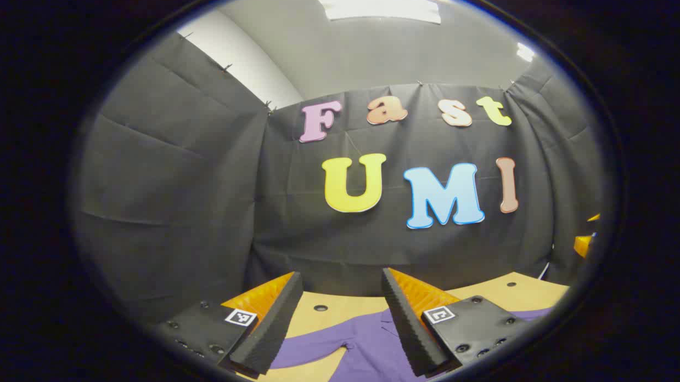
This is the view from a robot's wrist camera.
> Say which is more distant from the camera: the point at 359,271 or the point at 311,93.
When the point at 359,271 and the point at 311,93 are compared by camera distance, the farther is the point at 311,93.
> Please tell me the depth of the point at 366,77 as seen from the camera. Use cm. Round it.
From the viewpoint of this photo, the point at 366,77 is 253 cm away.
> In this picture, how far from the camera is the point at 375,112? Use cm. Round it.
From the lens, the point at 375,112 is about 110 cm away.
